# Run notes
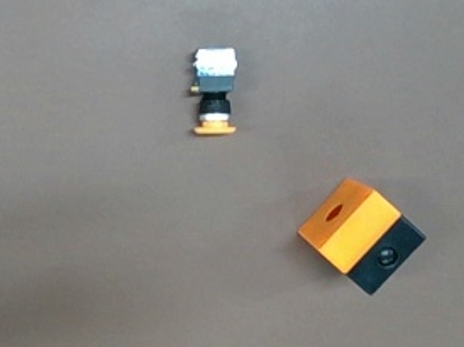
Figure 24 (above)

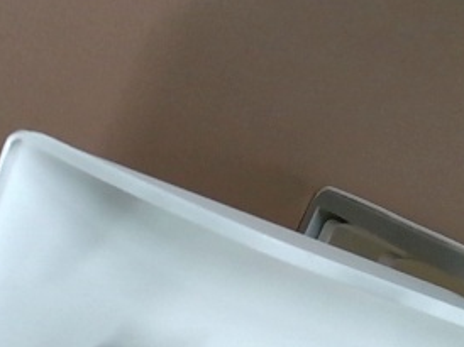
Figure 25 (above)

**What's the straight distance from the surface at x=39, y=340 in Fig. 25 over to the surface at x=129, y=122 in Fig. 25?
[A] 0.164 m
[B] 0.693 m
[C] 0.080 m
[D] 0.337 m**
[A] 0.164 m

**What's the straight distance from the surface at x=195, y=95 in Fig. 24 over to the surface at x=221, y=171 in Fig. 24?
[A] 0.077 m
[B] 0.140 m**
[A] 0.077 m

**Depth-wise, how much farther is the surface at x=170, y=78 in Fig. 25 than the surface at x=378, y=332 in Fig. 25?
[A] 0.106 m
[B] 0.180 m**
[A] 0.106 m

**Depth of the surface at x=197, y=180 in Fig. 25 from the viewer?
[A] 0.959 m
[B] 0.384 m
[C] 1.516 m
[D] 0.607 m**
[B] 0.384 m

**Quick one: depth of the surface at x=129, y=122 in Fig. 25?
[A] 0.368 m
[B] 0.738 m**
[A] 0.368 m

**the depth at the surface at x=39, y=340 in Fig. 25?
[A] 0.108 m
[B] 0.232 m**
[B] 0.232 m

